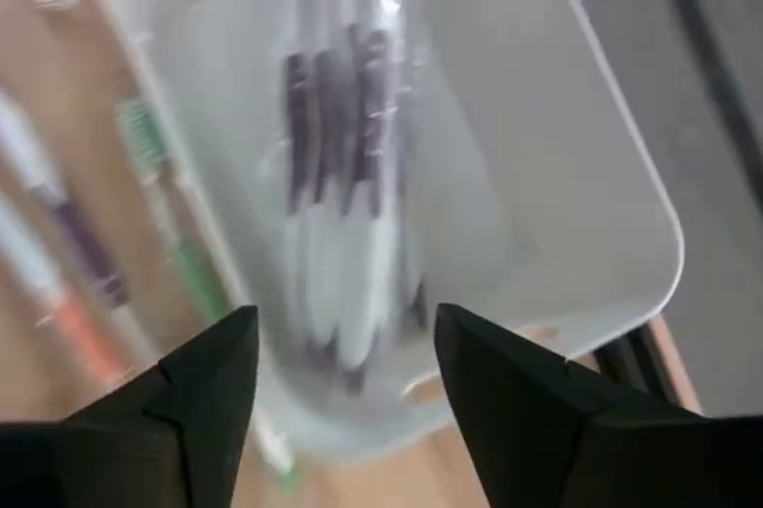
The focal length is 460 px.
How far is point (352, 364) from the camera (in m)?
0.157
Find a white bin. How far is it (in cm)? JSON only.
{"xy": [519, 199], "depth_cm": 19.9}
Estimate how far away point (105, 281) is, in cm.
19.8
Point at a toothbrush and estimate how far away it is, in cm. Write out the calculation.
Location: (10, 237)
Endpoints: (24, 291), (57, 267)
Span in the image = sqrt((57 - 24)^2 + (291 - 267)^2) = 41 px
True span: about 1.7 cm
Depth = focal length * true span / span in the image = 460 * 1.7 / 41 = 19.1 cm
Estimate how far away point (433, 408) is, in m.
0.135
